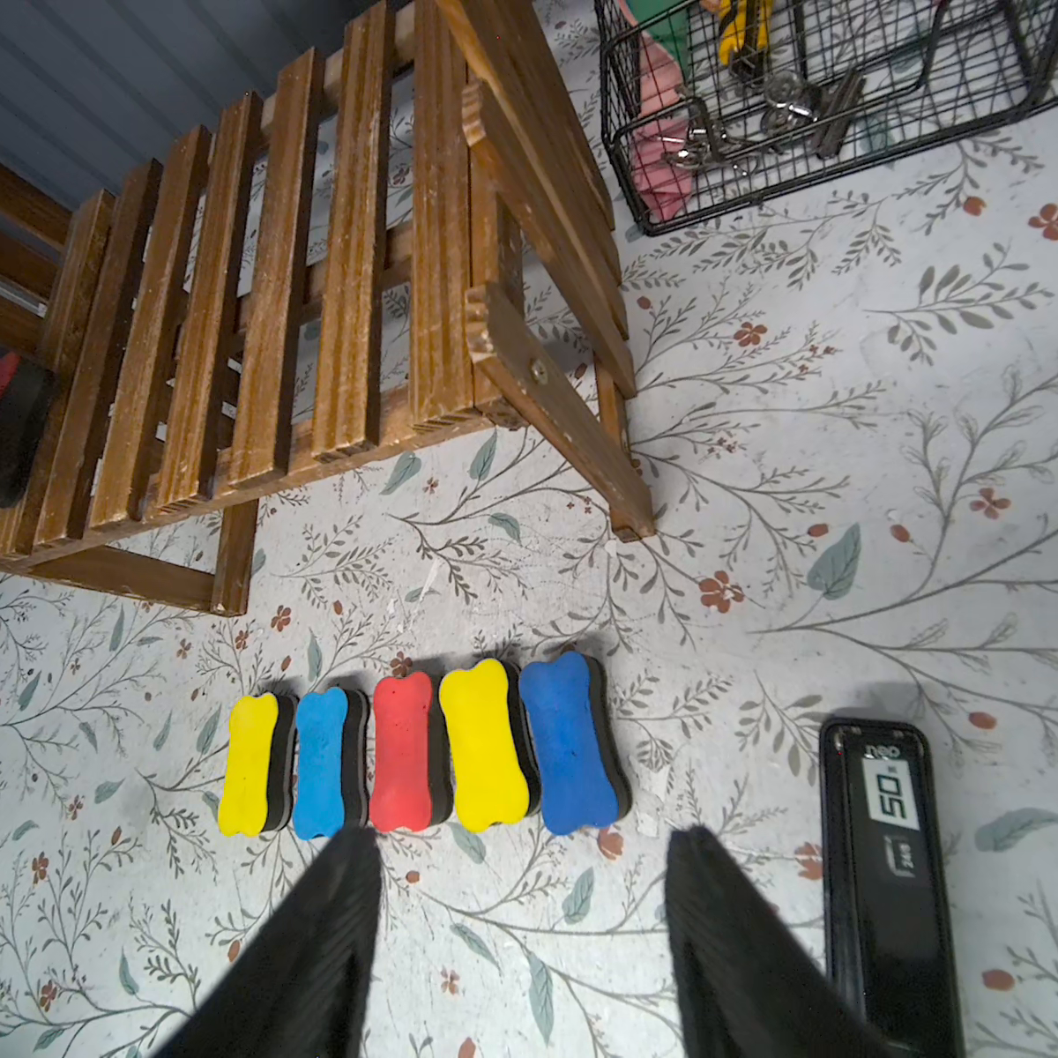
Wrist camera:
Input: How wide must the gripper open to fit around the blue eraser at (562,689), in mm?
Output: 36 mm
Input: What's the camera depth reading for the yellow eraser at (497,791), in mm?
Output: 276 mm
Input: I'm about to grab the yellow eraser at (497,791). How wide is it, in mm?
Output: 38 mm
